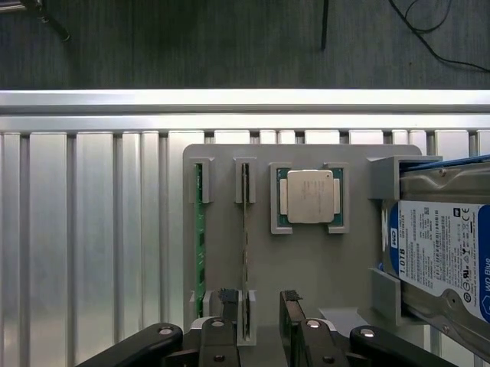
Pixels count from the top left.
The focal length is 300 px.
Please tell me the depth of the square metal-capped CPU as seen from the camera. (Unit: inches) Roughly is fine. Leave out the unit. 10
